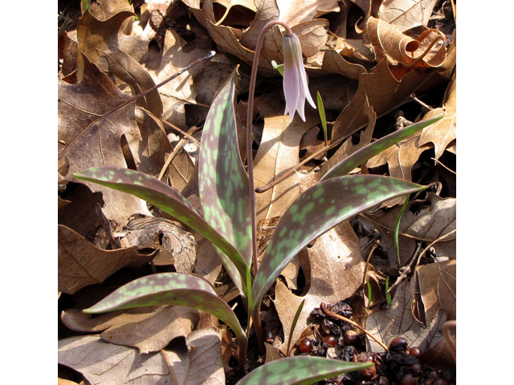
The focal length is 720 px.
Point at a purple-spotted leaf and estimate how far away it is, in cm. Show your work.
Position in the image: (224, 172)
Edge pixels: (232, 277), (234, 70)
Span in the image = √((234 - 232)² + (277 - 70)²) = 207 px
Actual span ≈ 8.6 cm
Distance = focal length × actual span / span in the image = 720 × 8.6 / 207 = 29.9 cm
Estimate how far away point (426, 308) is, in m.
0.289
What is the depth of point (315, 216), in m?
0.267
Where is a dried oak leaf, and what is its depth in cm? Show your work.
Position in the image: (96, 134)
Edge pixels: (83, 57), (119, 222)
Span in the image = √((119 - 83)² + (222 - 57)²) = 169 px
Actual span ≈ 7.9 cm
Distance = focal length × actual span / span in the image = 720 × 7.9 / 169 = 33.7 cm
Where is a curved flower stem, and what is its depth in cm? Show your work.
Position in the image: (251, 169)
Edge pixels: (259, 347), (268, 22)
Span in the image = √((268 - 259)² + (347 - 22)²) = 325 px
Actual span ≈ 13.1 cm
Distance = focal length × actual span / span in the image = 720 × 13.1 / 325 = 29.0 cm
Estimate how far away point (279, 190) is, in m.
0.336
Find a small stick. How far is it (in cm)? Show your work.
Position in the image: (299, 165)
Edge pixels: (257, 192), (348, 135)
Span in the image = √((348 - 257)² + (192 - 135)²) = 107 px
Actual span ≈ 5.0 cm
Distance = focal length × actual span / span in the image = 720 × 5.0 / 107 = 33.6 cm
